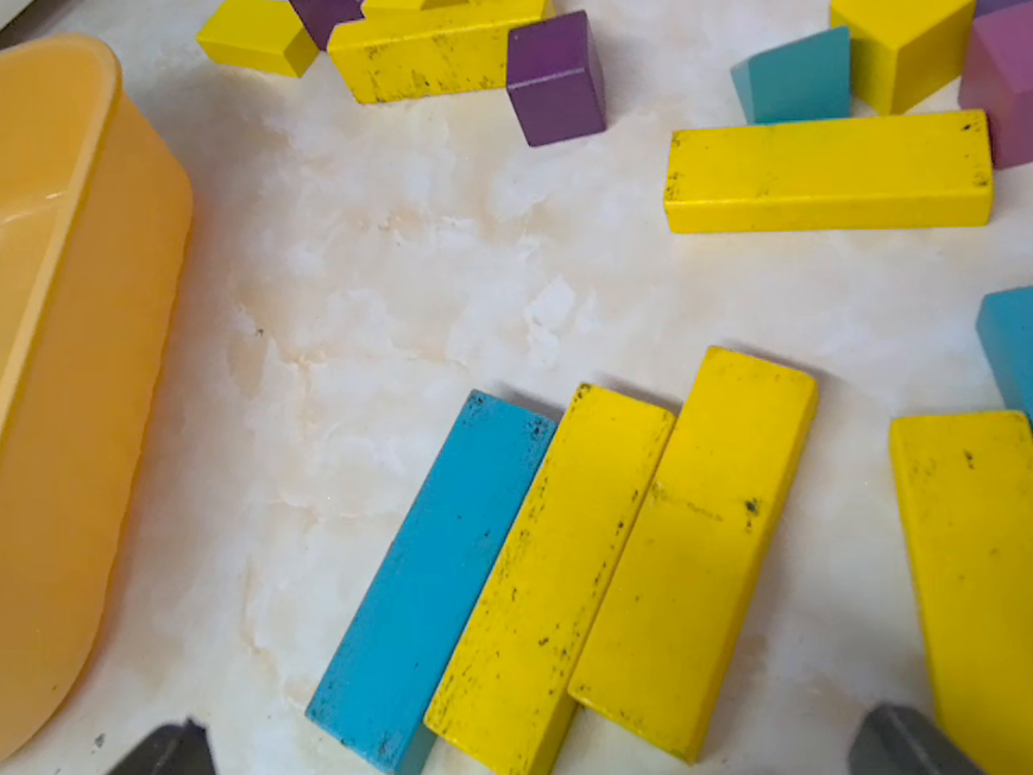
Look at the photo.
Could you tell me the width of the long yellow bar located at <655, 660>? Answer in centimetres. ~3.1 cm
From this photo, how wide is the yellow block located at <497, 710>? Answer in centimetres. ~2.8 cm
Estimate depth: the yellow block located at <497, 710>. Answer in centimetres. ~18.7 cm
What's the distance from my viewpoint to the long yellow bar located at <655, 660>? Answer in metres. ~0.181 m
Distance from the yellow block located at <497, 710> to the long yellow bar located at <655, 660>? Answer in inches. ~1.5 in
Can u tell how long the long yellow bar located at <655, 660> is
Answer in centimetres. ~9.0 cm
